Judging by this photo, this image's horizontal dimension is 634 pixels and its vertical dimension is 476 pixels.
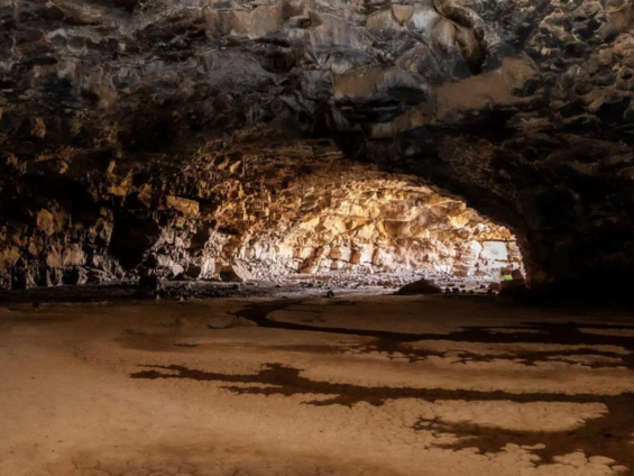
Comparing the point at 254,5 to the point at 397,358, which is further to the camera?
the point at 254,5

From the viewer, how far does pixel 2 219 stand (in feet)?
38.3

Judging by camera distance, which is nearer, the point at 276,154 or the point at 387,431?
the point at 387,431

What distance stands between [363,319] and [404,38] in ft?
13.1

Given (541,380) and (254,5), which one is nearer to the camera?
(541,380)

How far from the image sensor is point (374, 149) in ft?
34.8

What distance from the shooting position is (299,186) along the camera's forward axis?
1535cm

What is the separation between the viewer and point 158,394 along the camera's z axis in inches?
156

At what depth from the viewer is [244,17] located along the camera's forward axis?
7.15 metres

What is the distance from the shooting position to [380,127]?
9.70 metres

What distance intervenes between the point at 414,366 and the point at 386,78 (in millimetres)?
4852

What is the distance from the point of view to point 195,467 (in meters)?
2.70

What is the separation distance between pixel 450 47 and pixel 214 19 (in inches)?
128

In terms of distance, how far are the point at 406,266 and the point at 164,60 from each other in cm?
2031

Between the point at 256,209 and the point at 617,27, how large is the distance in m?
11.4

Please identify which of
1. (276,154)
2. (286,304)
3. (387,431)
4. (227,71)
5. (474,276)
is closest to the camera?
(387,431)

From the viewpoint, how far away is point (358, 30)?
744cm

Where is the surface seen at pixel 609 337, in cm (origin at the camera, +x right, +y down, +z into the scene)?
(352, 119, 679)

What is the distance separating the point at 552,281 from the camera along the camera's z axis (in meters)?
11.8

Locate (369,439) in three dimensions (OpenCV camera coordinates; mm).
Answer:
(298, 1142, 3148)

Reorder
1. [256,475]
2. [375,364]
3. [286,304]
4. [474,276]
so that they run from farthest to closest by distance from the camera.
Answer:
[474,276], [286,304], [375,364], [256,475]

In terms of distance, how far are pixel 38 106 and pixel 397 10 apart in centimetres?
589

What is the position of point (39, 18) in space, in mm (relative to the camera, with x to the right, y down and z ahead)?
(-3424, -2711, 6708)
